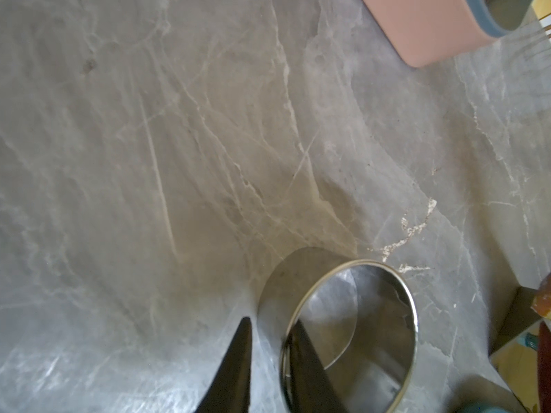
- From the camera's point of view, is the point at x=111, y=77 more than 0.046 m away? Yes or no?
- yes
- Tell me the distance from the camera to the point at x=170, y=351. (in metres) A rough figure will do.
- Estimated at 0.10 m.
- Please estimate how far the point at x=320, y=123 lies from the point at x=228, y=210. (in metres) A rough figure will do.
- I'd say 0.07 m.
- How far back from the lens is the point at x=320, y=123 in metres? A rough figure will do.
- 0.13 m, roughly.
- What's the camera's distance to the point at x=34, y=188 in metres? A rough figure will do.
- Maybe 0.08 m.
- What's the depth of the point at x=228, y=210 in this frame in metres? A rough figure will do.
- Around 0.11 m.
